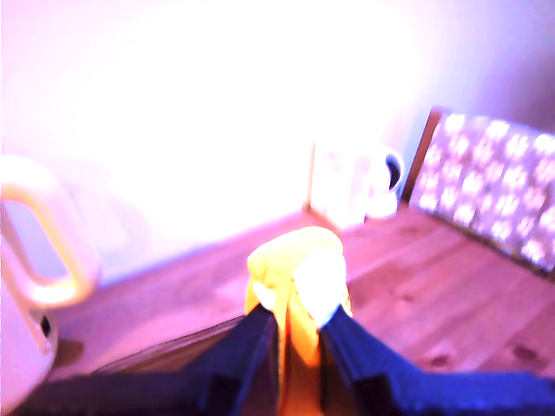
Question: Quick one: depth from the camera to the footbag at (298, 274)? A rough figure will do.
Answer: 102 mm

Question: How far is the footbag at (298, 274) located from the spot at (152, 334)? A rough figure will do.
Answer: 430 mm

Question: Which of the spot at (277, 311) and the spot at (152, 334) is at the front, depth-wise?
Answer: the spot at (277, 311)

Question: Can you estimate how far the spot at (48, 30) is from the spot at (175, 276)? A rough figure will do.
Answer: 335 mm

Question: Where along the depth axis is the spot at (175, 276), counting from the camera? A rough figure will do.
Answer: 564 mm

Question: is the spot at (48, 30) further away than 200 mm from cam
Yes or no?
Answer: yes

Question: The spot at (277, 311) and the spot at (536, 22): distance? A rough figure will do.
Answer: 997 mm

